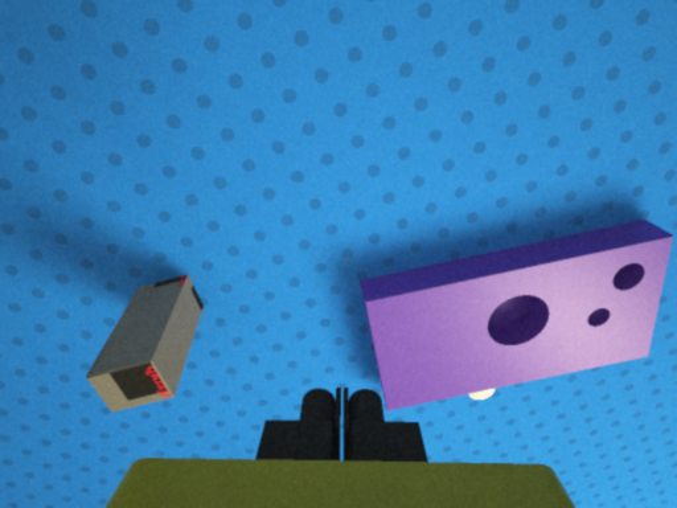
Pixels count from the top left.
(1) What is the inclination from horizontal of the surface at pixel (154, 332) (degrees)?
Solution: 90°
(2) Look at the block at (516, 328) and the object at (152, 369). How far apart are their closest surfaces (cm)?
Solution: 11 cm
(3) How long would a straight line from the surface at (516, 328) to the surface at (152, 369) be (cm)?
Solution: 25 cm
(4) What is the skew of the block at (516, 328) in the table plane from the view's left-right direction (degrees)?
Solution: 11°
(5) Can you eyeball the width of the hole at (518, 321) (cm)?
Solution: 4 cm
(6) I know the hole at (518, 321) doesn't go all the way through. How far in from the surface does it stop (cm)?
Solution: 2 cm
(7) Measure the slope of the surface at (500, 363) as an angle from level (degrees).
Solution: 0°
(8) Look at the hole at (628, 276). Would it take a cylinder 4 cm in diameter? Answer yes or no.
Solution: no
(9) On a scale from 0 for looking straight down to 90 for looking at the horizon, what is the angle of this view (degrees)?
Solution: 29°
